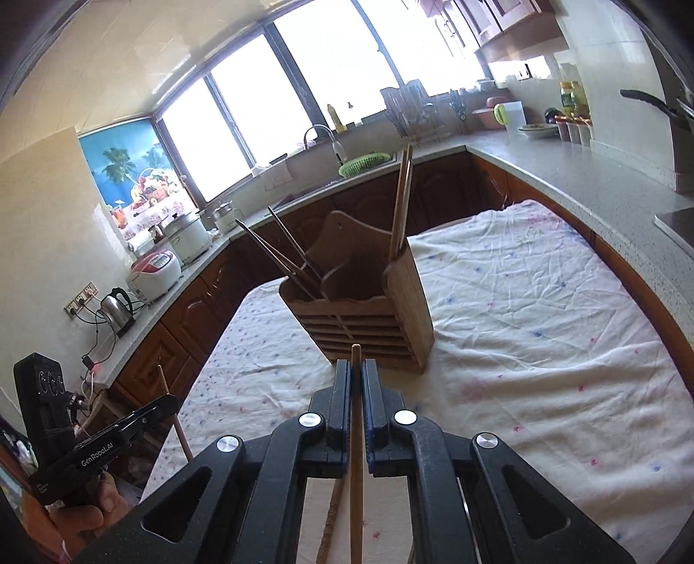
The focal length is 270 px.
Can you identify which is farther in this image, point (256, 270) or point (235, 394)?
point (256, 270)

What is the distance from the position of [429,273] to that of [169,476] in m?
0.540

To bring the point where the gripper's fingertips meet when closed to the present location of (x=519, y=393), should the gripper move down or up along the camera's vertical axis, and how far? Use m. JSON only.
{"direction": "down", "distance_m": 0.055}

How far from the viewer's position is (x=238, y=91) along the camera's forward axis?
140.9cm

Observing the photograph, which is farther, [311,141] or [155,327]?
[311,141]

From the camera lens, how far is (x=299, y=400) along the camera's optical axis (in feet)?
1.056

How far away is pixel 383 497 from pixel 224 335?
50.6 cm

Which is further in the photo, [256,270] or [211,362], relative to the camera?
[256,270]

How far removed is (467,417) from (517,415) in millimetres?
49

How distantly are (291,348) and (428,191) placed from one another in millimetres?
996

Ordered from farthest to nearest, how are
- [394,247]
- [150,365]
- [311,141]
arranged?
[311,141] > [150,365] > [394,247]

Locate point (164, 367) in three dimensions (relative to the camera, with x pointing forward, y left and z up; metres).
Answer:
(0.894, 0.791, -0.296)

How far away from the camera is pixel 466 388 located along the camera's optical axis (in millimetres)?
241

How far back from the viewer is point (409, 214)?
1191mm

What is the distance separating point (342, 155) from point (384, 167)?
1.562 ft

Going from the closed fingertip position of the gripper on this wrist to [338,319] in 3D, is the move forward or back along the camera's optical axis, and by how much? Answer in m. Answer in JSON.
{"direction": "forward", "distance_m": 0.149}

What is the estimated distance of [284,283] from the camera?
30.1 cm

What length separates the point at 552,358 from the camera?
8.35 inches

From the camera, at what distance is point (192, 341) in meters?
1.075

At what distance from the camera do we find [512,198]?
665mm

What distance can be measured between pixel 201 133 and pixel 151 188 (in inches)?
23.80

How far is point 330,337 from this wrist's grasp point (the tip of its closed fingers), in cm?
18.5

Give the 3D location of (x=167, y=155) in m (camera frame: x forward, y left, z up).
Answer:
(1.664, 1.614, 1.236)

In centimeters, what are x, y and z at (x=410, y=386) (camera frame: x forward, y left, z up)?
(27.4, -6.4, -9.7)

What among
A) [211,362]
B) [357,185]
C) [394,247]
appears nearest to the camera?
[394,247]

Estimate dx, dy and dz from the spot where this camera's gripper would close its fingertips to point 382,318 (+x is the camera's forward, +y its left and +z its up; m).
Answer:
(0.121, -0.028, 0.016)

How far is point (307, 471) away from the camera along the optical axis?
0.064 metres
